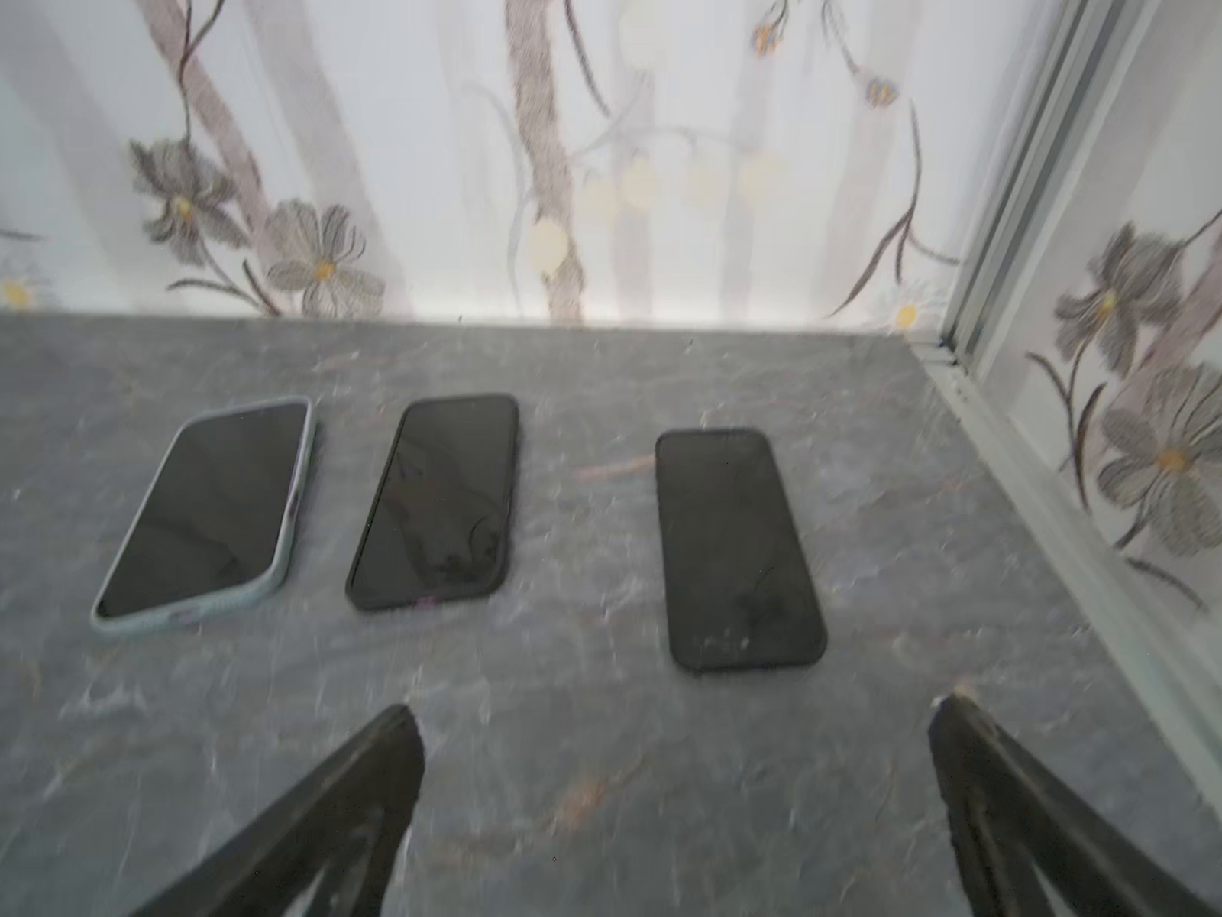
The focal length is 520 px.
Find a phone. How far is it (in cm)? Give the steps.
Pixel: (434, 542)
Opposite edges: (374, 498), (511, 508)
Span in pixels = √((511 − 374)² + (508 − 498)²) = 137 px
Actual span ≈ 7.8 cm
Distance from the camera = focal length × actual span / span in pixels = 520 × 7.8 / 137 = 29.6 cm
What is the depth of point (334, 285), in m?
0.482
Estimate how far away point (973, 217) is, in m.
0.464
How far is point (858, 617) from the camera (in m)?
0.258
